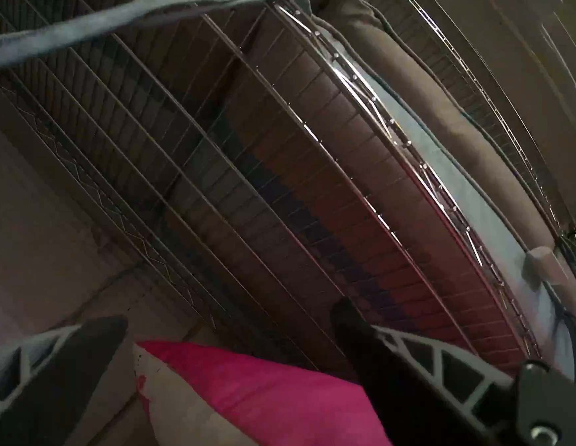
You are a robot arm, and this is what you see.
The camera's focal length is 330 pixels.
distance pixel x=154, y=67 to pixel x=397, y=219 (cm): 27.6
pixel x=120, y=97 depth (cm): 35.6
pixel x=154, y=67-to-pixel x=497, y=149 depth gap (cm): 8.4
